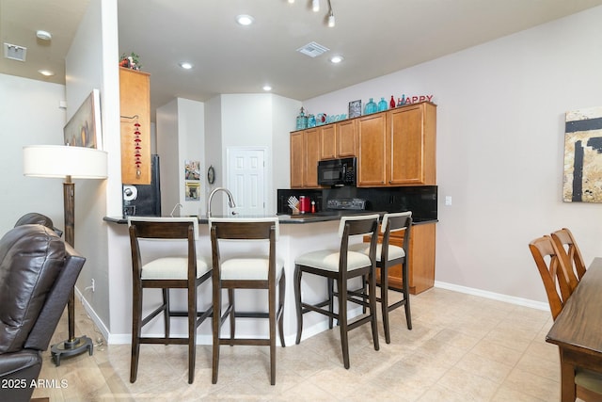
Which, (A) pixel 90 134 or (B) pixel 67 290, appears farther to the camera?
(A) pixel 90 134

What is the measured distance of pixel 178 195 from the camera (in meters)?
5.68

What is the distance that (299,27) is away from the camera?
3143 millimetres

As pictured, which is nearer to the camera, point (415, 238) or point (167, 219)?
point (167, 219)

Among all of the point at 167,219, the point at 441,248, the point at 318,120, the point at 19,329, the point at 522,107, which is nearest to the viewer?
the point at 19,329

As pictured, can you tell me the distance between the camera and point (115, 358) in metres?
2.23

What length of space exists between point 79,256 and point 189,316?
0.75 meters

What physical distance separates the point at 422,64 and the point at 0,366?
4.61 metres

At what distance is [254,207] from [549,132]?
161 inches

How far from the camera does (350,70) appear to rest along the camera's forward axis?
13.9ft

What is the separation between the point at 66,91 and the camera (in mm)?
4371

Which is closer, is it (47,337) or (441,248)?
(47,337)

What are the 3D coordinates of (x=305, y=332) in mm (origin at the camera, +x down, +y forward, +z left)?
(1074, 2521, -35)

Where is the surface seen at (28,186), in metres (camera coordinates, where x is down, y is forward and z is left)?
(-0.20, 4.38, 3.85)

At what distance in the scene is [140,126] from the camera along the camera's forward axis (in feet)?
9.31

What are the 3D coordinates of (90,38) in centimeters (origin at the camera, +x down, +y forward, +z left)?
(-145, 276, 188)

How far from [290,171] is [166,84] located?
96.0 inches

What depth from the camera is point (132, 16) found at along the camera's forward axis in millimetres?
2926

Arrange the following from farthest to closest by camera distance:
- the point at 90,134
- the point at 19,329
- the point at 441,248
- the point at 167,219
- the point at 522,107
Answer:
the point at 441,248, the point at 522,107, the point at 90,134, the point at 167,219, the point at 19,329

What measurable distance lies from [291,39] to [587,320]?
3353mm

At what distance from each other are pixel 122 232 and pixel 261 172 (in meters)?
3.08

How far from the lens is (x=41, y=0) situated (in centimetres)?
273

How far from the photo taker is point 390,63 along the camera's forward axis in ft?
13.2
